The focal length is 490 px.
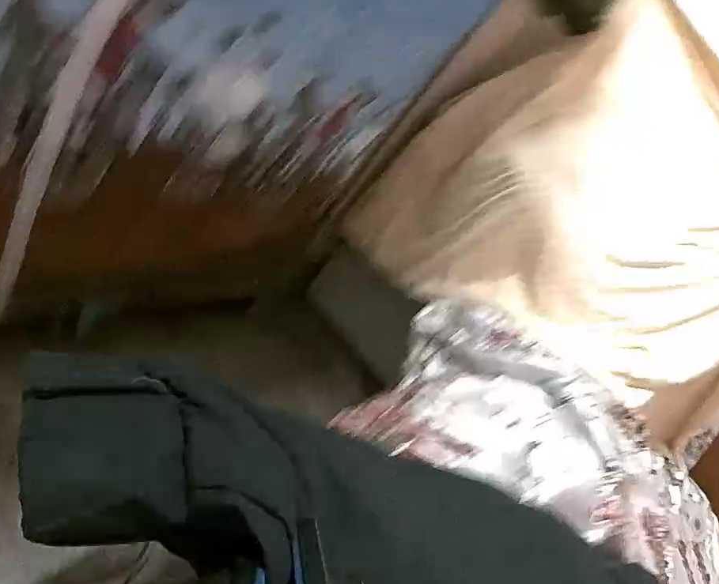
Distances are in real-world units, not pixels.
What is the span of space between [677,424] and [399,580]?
149.4 cm

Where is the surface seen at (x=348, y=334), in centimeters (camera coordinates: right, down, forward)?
(-2.7, 10.3, 118.1)

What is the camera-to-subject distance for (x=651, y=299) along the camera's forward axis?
3.395 ft

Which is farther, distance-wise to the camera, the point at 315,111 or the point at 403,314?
the point at 403,314

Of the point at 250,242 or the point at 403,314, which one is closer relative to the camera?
the point at 250,242

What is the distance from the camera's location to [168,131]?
507 mm

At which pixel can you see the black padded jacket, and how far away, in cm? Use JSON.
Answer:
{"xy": [410, 571], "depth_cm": 17.4}

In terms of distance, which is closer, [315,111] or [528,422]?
[528,422]

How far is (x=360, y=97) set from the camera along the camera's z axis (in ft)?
2.465

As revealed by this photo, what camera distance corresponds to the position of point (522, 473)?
349 millimetres

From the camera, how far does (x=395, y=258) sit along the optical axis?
1126 mm

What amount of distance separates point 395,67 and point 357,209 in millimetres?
450

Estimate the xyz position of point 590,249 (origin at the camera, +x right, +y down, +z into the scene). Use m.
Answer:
(0.517, -0.120, 1.011)

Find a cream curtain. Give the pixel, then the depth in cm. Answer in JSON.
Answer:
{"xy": [624, 192], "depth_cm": 108.1}

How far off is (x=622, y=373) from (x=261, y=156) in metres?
0.833

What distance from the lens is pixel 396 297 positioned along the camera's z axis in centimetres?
111.7

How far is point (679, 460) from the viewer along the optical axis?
49.26 inches

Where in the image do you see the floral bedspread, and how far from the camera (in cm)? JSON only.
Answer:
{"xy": [537, 405], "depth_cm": 42.1}

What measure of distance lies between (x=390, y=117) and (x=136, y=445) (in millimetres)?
874

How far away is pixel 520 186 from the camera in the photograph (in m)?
1.004
